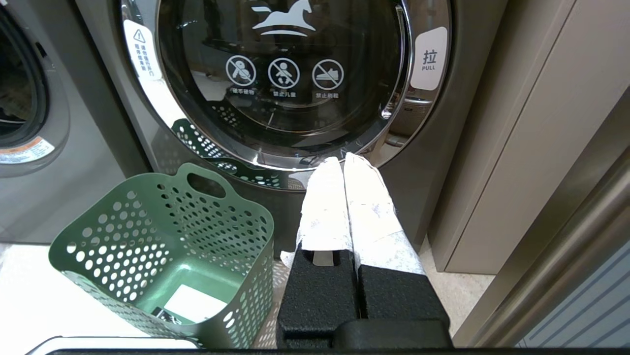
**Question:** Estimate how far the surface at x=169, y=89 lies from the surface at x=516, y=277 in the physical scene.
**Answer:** 58.3 centimeters

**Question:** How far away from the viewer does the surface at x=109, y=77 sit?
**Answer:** 63.3 centimeters

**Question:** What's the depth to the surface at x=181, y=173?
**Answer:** 70.1 centimeters

